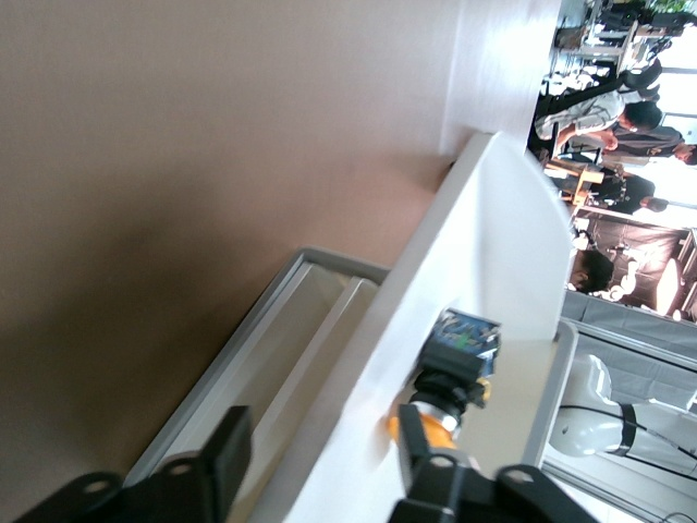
Could you estimate how far point [459, 205] is from the camera? Give it in inches. 7.9
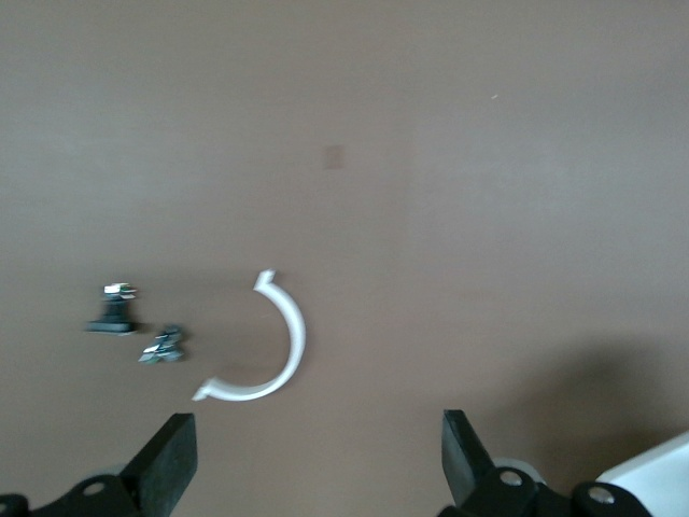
Could you estimate how far the clip at [297, 336] is from the camera? Give it in inches. 21.4
